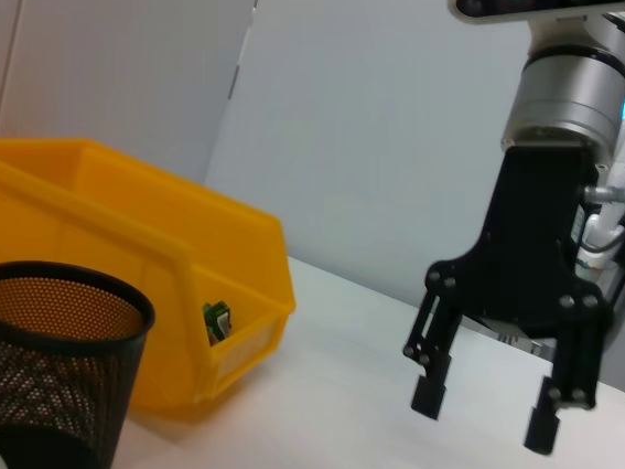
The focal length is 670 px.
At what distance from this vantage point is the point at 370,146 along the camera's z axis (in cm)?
82.3

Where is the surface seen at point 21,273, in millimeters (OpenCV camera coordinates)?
(-143, 19, 334)

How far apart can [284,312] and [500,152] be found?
0.398 meters

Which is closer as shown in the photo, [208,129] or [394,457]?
[394,457]

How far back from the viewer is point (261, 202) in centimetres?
87.4

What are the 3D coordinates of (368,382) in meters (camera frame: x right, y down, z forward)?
(0.049, 0.128, 0.580)

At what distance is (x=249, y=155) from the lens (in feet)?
2.847

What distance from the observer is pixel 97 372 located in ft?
0.960

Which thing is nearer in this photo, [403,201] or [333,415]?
[333,415]

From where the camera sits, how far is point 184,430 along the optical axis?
1.397 feet

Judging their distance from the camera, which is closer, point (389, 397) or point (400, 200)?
point (389, 397)

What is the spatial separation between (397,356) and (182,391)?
0.296 meters

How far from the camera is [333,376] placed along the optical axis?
1.861ft

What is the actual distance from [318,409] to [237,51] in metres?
0.497

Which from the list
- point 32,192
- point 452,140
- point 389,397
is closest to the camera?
point 32,192

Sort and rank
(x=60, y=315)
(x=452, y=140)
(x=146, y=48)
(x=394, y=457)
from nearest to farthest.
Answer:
(x=60, y=315) → (x=394, y=457) → (x=146, y=48) → (x=452, y=140)

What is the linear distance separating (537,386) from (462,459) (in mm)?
228

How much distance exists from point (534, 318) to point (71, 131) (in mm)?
424

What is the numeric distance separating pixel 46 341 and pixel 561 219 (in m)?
0.247

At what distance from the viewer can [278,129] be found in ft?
2.796

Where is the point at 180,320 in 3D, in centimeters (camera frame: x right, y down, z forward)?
(-7.8, 5.1, 39.7)

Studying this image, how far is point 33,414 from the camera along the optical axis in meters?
0.289

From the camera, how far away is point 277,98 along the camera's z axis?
846 mm
